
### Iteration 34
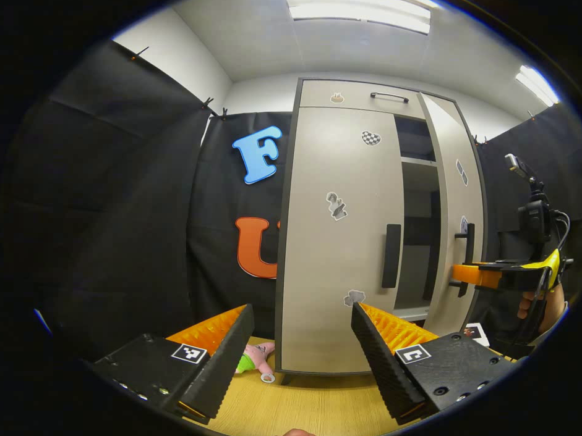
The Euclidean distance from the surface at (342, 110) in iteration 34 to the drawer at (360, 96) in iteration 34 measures 9 cm.
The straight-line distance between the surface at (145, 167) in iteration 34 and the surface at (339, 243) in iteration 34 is 75 cm.

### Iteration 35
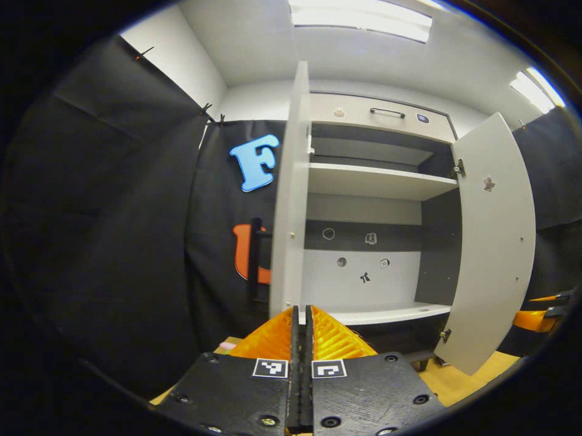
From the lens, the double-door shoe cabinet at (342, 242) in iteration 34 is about 37 cm away.
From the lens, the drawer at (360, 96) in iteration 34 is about 42 cm away.
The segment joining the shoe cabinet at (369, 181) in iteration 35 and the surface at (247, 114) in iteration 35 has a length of 158 cm.
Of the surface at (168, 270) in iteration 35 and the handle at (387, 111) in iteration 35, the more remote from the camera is the surface at (168, 270) in iteration 35.
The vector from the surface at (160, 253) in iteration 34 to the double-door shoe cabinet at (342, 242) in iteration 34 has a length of 70 cm.
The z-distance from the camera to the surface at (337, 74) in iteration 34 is 142 cm.
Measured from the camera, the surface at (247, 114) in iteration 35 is 157 cm away.
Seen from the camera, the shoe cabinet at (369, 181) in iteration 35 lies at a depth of 52 cm.
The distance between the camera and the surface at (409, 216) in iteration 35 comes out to 69 cm.
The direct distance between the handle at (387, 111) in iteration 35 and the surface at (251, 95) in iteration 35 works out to 169 cm.
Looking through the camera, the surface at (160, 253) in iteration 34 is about 67 cm away.
